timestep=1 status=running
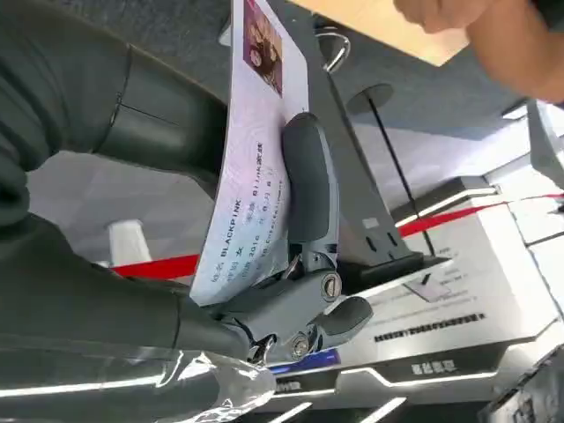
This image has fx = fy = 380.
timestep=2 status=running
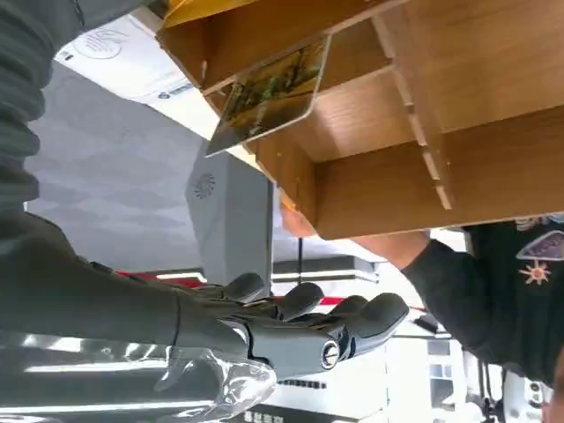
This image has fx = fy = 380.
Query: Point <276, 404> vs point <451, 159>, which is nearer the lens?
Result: point <451, 159>
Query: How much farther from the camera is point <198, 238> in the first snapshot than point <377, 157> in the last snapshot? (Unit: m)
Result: 3.480
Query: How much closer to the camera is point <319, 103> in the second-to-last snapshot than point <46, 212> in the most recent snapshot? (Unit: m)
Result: 2.117
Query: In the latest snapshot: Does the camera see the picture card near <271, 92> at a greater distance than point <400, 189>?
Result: No.
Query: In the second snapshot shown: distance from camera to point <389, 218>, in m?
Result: 0.252
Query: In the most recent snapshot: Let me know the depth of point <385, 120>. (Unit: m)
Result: 0.245
